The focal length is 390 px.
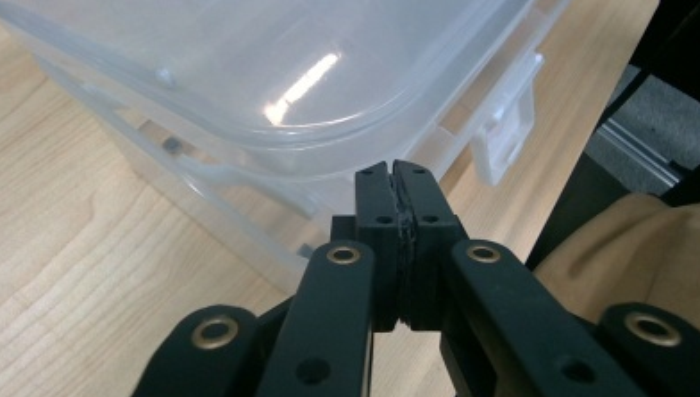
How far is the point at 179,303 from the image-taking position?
0.765ft

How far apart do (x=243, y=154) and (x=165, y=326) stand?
4.66 inches

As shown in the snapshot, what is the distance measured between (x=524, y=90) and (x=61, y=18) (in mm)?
330

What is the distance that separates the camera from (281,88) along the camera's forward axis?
0.952 ft

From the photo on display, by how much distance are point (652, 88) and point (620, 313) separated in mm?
1608

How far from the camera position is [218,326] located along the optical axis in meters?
0.06

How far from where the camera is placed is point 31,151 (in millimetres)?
254

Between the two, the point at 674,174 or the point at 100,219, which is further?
the point at 674,174

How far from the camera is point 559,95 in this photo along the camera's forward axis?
1.158 ft

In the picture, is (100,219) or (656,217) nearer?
(100,219)

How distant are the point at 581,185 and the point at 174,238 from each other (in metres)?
0.39

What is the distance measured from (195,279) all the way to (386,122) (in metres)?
0.17

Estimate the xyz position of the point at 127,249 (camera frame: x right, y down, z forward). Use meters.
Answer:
(-0.136, 0.031, 0.240)

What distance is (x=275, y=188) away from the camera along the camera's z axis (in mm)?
272

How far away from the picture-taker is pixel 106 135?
267 mm

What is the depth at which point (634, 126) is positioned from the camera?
3.930 feet

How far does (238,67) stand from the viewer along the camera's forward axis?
0.958 ft

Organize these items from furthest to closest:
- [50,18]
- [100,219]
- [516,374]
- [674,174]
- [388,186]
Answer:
[674,174]
[50,18]
[100,219]
[388,186]
[516,374]

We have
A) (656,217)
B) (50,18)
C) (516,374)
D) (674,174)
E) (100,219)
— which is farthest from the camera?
(674,174)

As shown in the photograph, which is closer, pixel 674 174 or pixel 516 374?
pixel 516 374

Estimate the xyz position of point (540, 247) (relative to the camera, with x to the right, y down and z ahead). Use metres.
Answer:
(0.177, 0.046, 0.354)

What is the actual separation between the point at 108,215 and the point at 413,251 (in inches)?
9.00

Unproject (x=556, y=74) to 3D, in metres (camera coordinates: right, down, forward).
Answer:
(0.197, -0.118, 0.363)
